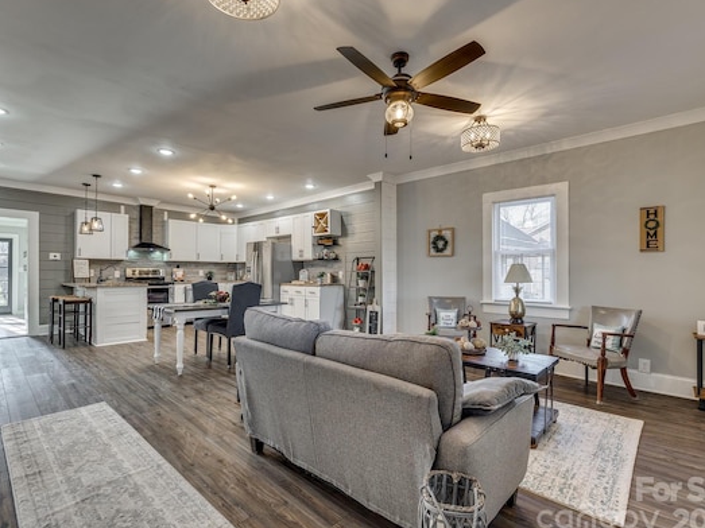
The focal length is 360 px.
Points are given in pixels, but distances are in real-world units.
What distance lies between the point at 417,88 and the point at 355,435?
2166 mm

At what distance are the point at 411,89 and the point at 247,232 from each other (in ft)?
22.8

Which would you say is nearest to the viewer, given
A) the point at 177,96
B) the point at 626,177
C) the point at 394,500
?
the point at 394,500

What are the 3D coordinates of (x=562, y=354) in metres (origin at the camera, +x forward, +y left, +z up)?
(3.51, -2.05, -0.89)

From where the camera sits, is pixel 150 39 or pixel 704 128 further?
pixel 704 128

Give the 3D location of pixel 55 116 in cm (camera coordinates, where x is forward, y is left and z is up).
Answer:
(349, 296, 147)

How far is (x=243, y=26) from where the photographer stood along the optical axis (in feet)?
7.21

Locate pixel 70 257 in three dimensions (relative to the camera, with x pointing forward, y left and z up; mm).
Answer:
(6645, 5390, 108)

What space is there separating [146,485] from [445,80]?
345cm

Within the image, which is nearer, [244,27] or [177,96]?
[244,27]

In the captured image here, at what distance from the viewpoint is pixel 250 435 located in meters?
2.35

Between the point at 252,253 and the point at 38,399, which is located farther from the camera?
the point at 252,253

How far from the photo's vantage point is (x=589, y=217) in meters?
4.06

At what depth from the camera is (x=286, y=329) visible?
211 cm

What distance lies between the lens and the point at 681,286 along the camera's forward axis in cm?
355

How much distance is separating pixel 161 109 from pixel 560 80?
3.49 m

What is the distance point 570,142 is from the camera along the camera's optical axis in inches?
163

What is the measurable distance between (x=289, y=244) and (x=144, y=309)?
9.56 feet

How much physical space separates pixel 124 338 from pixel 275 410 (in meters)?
4.81

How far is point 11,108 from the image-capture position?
10.9 ft

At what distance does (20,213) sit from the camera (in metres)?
6.08

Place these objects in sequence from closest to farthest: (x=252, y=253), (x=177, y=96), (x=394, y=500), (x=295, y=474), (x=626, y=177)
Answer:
(x=394, y=500)
(x=295, y=474)
(x=177, y=96)
(x=626, y=177)
(x=252, y=253)

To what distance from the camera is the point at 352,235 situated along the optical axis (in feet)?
21.5
